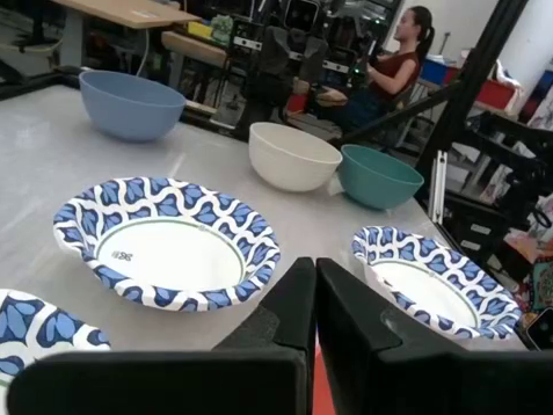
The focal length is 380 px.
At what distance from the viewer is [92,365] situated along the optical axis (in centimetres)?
3.5

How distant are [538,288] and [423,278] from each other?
263.6 cm

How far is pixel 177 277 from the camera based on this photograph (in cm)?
34.3

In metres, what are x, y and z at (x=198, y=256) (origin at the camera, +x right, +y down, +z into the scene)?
(-0.078, 0.050, 0.380)

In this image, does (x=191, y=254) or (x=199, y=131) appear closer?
(x=191, y=254)

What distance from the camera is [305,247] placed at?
0.47 m

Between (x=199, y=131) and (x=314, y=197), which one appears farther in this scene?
(x=199, y=131)

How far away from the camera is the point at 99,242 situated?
342 mm

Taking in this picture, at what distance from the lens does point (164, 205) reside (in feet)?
1.33

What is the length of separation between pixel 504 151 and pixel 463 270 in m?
0.40

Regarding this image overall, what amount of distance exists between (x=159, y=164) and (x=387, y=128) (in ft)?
1.49

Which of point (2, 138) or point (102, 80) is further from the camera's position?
point (102, 80)

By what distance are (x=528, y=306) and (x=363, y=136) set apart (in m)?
2.49

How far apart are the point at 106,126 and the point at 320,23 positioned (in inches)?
13.56

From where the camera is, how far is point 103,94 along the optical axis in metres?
0.52

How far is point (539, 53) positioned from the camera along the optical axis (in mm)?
3669

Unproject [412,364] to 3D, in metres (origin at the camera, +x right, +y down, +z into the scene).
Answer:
(0.016, 0.019, 0.045)

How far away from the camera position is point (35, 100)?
0.59m

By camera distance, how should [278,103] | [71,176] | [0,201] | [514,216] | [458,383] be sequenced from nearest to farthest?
[458,383], [0,201], [71,176], [278,103], [514,216]

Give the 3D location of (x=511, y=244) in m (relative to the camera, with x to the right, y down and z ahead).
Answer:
(1.846, 0.286, 2.908)

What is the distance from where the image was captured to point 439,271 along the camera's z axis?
0.46 m

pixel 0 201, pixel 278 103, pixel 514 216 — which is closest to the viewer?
pixel 0 201

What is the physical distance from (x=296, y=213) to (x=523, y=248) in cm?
288.7
